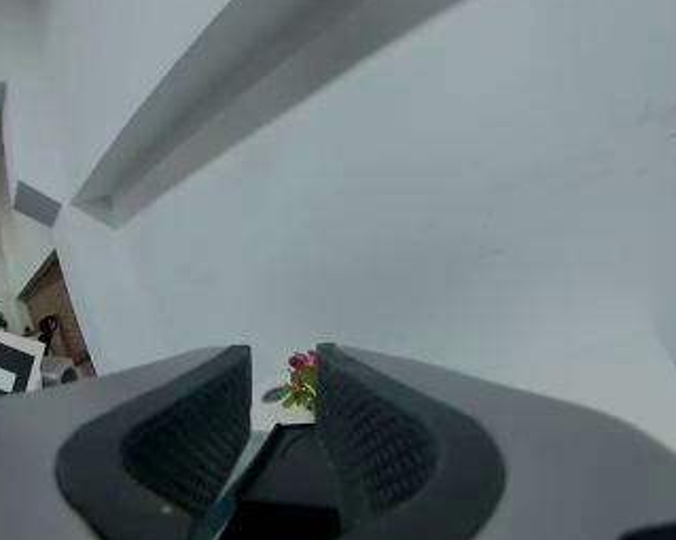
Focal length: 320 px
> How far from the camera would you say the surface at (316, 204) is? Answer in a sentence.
In this image, the depth of the surface at (316, 204) is roughly 23.0 inches.
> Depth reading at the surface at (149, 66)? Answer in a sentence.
In this image, the depth of the surface at (149, 66) is roughly 18.7 inches.
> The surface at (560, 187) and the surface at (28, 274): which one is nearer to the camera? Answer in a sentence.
Comparing how far the surface at (560, 187) and the surface at (28, 274) are from the camera, the nearer is the surface at (560, 187).
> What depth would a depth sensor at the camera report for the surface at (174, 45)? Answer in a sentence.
Seen from the camera, the surface at (174, 45) lies at a depth of 16.8 inches.
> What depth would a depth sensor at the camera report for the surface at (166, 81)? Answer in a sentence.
As far as I can tell, the surface at (166, 81) is 19.0 inches from the camera.
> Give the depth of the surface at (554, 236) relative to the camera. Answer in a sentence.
Seen from the camera, the surface at (554, 236) lies at a depth of 16.8 inches.
